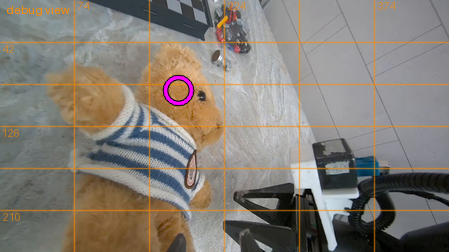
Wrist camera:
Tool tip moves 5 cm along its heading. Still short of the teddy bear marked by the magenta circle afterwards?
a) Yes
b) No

a

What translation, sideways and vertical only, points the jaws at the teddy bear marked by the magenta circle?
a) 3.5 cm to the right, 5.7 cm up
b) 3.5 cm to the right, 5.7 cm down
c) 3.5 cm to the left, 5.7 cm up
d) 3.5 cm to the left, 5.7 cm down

c

